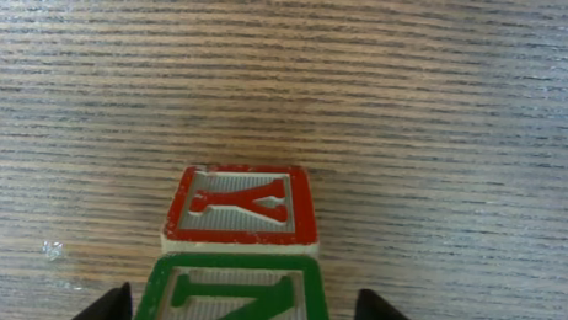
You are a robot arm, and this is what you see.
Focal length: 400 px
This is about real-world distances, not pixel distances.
Can you measure point (551,104) to point (148,308)? Tell me briefly.

Best guess: 9.6cm.

Of point (288,88) and point (96,272), which sits deeper in the scene? Answer in a sentence.

It would be point (96,272).

Quick one: point (551,104) nearer the lens than point (148,308)? True or false?

false

Judge whether point (98,122) lies more than 6cm away from the camera. True or false?

true

depth from camera for point (252,316)
Answer in a sentence.

The camera is 6.2cm from point (252,316).

What's the distance to point (171,217) from the camera position? Answer in a sentence.

The depth is 7.7cm.

What's the 3D distance point (252,316) to point (288,88)? Tell me briefly.

5.1cm

